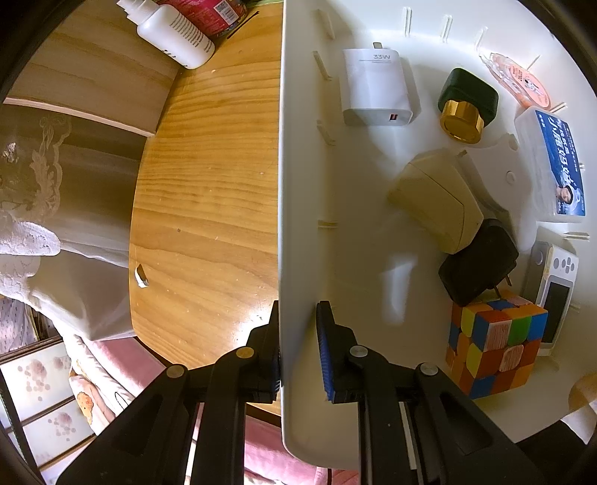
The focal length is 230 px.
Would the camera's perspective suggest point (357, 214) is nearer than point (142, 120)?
Yes

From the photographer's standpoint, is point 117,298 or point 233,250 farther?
point 117,298

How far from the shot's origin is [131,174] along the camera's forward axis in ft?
1.107

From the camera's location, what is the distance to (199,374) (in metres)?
0.070

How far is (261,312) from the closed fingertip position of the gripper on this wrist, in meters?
0.101

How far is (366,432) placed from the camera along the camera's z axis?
0.045 m

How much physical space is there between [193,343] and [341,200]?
24.2 cm

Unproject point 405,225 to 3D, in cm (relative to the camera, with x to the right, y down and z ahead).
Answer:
(8.5, -1.9, 17.0)

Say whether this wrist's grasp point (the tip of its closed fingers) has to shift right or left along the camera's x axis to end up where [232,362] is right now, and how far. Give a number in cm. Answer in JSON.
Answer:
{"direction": "left", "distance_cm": 2.3}

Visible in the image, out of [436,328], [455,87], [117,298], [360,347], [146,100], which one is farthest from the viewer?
[117,298]

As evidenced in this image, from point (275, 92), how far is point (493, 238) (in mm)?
241

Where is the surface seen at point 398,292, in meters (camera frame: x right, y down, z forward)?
(0.083, 0.036, 0.176)

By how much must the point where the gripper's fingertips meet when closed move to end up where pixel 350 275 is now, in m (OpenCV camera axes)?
(0.043, -0.013, 0.053)

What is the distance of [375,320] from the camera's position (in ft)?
0.598

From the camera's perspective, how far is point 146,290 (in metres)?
0.270

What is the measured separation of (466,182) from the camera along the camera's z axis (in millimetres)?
149

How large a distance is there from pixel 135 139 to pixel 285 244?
0.335 metres

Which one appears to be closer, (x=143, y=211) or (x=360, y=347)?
(x=360, y=347)

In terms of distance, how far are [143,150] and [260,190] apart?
20.7 cm

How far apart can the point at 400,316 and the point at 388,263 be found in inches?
1.89

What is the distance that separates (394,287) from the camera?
17.6cm

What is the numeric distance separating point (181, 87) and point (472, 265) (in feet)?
1.261

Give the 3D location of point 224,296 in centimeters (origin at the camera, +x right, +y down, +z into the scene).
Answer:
(-7.8, 4.9, 23.1)

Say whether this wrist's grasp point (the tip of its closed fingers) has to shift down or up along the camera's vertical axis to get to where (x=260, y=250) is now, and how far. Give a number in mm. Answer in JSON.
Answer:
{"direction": "up", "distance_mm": 33}

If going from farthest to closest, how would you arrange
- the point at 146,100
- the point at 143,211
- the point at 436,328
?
1. the point at 143,211
2. the point at 146,100
3. the point at 436,328

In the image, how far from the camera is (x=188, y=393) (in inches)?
2.41

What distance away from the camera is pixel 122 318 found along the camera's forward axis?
16.65 inches
